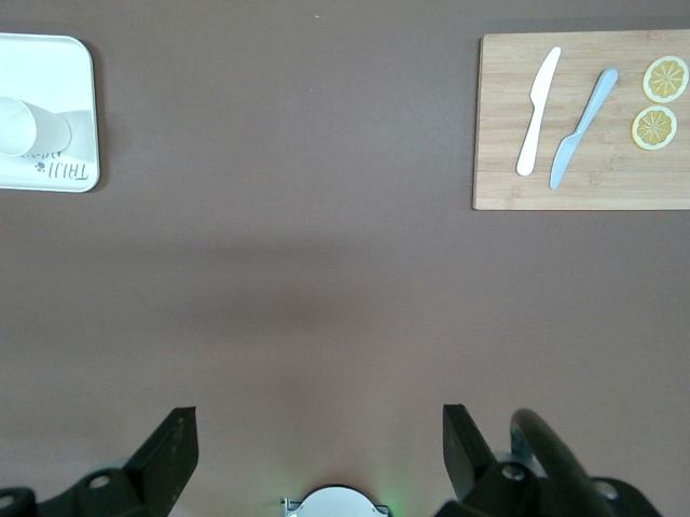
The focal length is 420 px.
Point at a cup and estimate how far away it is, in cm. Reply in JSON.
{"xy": [32, 129], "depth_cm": 58.7}
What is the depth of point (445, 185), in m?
0.617
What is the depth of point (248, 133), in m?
0.616
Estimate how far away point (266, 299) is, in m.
0.663
